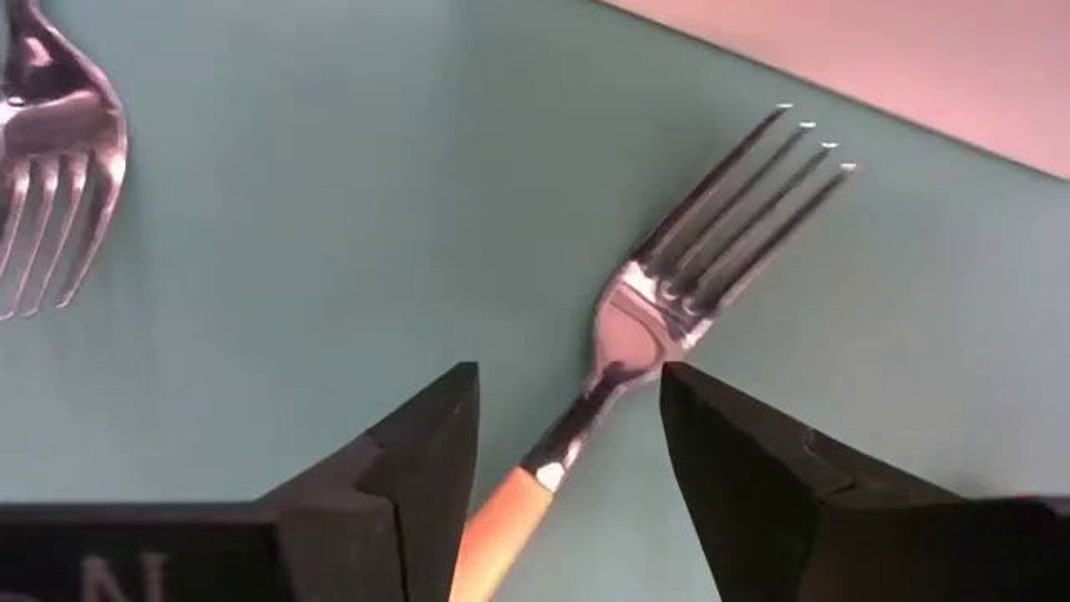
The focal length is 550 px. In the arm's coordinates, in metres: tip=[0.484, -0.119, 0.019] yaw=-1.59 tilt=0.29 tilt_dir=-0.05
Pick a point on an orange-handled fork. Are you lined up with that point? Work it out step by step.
Orange-handled fork: pixel (661, 341)
Where the gripper would land: (577, 371)
Error right in the picture ≈ 0.019 m
Error up in the picture ≈ 0.007 m
Picture right, in the arm's axes = (cos(yaw), sin(yaw)) = (cos(-1.59), sin(-1.59)) = (-0.019, -1.000)
Picture up, in the arm's axes = (-sin(yaw), cos(yaw)) = (1.000, -0.019)
Move = error right * picture right + error up * picture up = 0.019 * (-0.019, -1.000) + 0.007 * (1.000, -0.019) = (0.007, -0.019) m
Target = tip + move = (0.484, -0.119) + (0.007, -0.019) = (0.491, -0.138) m
Length of the move = sqrt(0.007^2 + (-0.019)^2) = 0.02025 m
Lined up (within 0.02 m)? 0.02025 >= 0.02, so no
